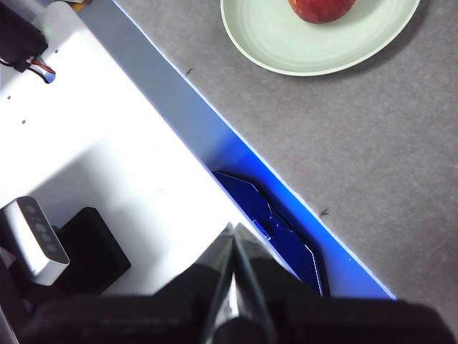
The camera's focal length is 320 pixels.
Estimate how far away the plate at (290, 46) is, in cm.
31.4
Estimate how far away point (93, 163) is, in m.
0.38
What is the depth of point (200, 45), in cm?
38.0
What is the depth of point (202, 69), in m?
0.37
